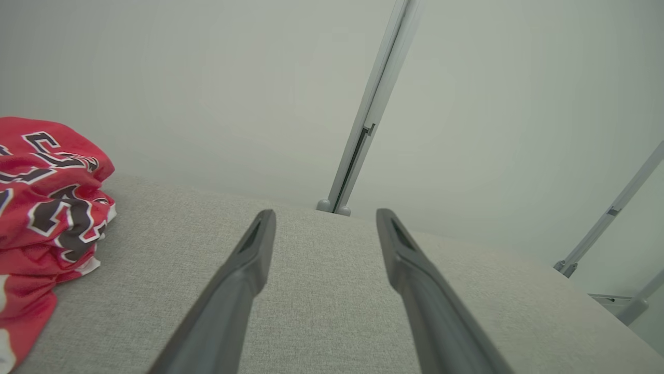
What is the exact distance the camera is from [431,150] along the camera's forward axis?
0.727 metres

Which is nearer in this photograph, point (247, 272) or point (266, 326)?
point (247, 272)

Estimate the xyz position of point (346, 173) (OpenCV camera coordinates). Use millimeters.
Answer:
(45, -78, 748)

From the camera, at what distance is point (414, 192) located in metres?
0.784

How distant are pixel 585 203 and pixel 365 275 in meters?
1.047

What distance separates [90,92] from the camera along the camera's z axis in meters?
0.564

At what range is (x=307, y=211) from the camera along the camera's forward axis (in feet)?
1.474

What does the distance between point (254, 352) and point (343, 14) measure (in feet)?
2.158

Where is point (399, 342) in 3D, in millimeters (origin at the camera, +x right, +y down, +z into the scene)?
(68, 141, 246)

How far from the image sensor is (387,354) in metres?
0.231

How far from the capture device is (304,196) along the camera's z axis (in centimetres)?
76.4

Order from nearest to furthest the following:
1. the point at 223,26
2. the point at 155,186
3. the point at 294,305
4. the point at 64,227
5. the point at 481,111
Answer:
the point at 64,227
the point at 294,305
the point at 155,186
the point at 223,26
the point at 481,111

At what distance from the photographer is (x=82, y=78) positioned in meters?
0.548

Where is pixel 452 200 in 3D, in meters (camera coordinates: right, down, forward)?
(0.392, 0.002, 0.810)

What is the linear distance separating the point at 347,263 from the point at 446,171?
1.868 ft

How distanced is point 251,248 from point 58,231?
7.79 inches

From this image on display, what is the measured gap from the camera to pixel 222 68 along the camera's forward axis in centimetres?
58.0

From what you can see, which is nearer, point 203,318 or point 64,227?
point 203,318

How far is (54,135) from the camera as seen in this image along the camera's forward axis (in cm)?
21.8

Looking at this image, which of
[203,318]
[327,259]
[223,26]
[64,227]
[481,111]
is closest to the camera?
[203,318]

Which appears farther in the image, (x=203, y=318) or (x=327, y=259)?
(x=327, y=259)

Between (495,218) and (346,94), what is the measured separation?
0.666 meters

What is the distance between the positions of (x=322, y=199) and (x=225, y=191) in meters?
0.283
